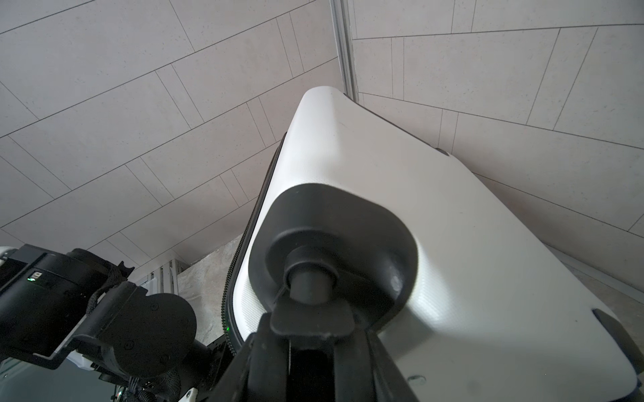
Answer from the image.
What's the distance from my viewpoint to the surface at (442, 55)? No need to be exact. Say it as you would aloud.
eighteen inches

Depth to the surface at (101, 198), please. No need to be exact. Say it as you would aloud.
twenty-three inches

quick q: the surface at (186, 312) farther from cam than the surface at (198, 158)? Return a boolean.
false

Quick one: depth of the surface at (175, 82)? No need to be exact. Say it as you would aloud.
twenty-one inches

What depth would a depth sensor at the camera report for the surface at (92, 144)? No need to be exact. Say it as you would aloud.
twenty inches

